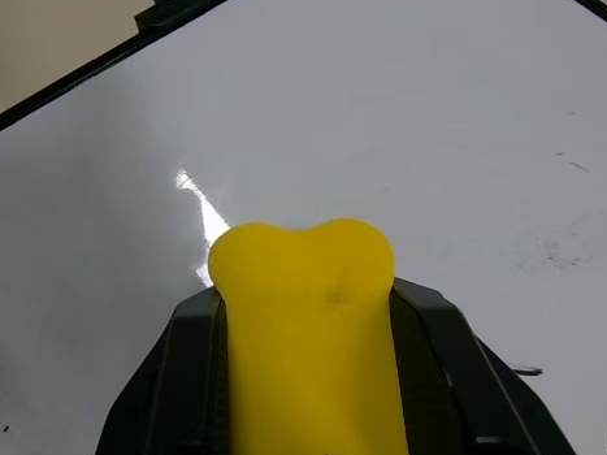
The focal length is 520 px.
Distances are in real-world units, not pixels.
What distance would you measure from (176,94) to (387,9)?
2.57 inches

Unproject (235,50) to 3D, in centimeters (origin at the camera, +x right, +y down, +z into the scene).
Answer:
(-1.9, -4.8, 14.1)

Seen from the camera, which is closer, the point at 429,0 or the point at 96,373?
the point at 96,373

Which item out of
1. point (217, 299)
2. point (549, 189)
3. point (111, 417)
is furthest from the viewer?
point (549, 189)

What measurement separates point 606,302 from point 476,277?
1.13 inches

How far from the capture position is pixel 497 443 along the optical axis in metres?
0.062

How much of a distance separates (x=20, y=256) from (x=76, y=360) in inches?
1.12

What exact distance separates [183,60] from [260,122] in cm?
2.9

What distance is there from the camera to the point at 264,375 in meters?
0.086

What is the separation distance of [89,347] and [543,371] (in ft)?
0.317

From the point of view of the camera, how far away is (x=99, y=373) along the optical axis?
10.2 cm

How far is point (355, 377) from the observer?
0.285 ft

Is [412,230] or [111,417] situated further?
[412,230]

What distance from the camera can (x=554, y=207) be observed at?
0.127m

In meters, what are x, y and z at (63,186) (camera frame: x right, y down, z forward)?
(-0.058, -0.010, 0.119)

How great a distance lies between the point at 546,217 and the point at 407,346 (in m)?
0.062

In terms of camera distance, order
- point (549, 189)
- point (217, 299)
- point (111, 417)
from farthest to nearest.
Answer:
point (549, 189) > point (217, 299) > point (111, 417)

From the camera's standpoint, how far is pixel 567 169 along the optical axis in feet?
0.433

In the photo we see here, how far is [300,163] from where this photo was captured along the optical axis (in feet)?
0.416

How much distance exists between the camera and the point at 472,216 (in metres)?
0.125

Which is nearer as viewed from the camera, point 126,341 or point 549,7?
point 126,341

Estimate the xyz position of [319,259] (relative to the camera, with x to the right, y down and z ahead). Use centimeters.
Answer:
(0.3, 0.6, 9.6)

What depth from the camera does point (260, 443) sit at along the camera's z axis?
0.264 ft
